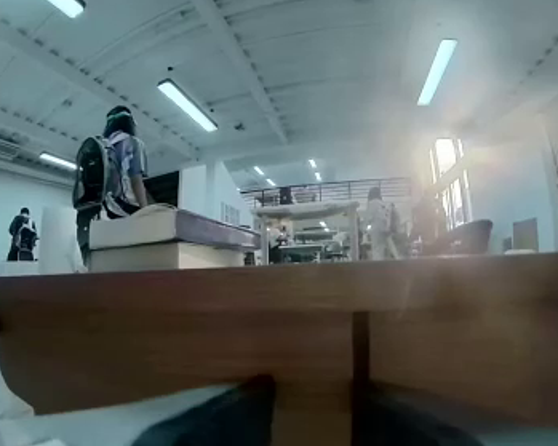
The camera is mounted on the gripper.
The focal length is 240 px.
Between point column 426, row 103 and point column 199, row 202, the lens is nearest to point column 426, row 103.
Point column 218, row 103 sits 11.6 ft from the camera.
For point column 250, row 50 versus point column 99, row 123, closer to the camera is point column 250, row 50.
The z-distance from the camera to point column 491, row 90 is 8.7 ft.
